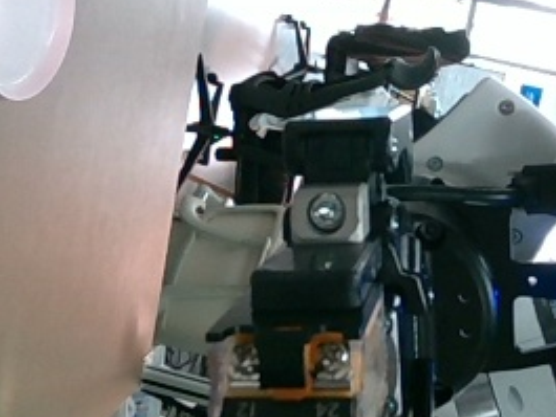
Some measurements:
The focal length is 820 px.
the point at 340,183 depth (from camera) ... 22.9 centimetres.
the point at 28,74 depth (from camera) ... 99.2 centimetres.
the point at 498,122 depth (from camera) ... 36.2 centimetres.
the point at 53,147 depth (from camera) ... 112.6 centimetres.
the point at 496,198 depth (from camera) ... 32.0 centimetres.
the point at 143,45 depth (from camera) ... 132.3 centimetres.
